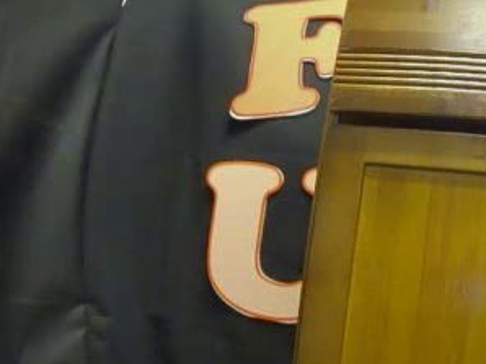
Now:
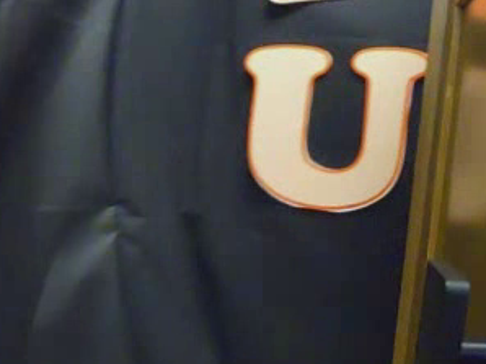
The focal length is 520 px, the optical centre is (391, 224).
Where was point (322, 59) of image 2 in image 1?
[274, 177]
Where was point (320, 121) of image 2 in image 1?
[271, 236]
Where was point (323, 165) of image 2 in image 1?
[274, 279]
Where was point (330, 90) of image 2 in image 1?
[280, 207]
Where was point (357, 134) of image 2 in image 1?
[303, 250]
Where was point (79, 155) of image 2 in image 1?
[52, 254]
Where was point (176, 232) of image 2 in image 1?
[142, 330]
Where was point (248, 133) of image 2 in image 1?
[208, 244]
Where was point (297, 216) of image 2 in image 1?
[250, 325]
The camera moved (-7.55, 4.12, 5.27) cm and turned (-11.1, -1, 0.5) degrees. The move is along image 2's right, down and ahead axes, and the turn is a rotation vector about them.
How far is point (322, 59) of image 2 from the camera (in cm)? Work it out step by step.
In image 1: (274, 177)
Lens distortion: too large to triangulate
Depth by eye: about 84.9 cm
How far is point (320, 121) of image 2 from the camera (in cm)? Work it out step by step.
In image 1: (271, 236)
Lens distortion: too large to triangulate
Depth by eye: about 86.2 cm
